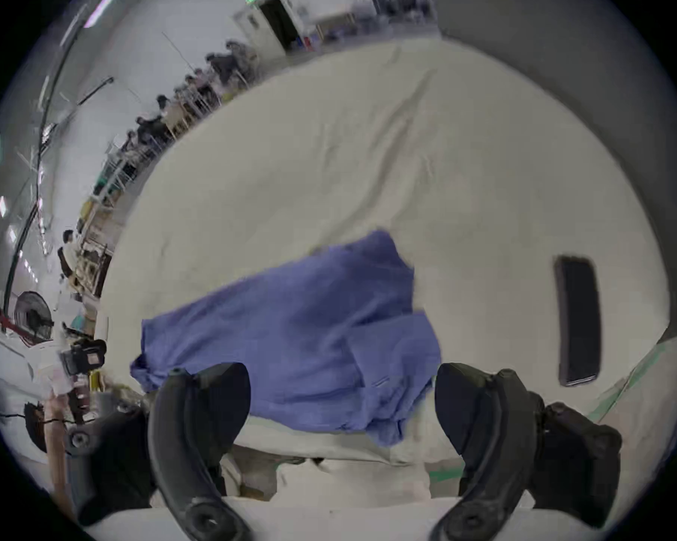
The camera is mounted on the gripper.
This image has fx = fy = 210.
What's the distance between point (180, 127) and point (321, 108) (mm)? 5903mm
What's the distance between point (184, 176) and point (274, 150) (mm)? 521mm
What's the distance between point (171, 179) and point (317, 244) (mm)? 953mm
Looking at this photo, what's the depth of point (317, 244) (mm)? 288mm
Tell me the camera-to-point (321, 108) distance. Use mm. 457mm
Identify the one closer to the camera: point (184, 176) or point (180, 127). point (184, 176)
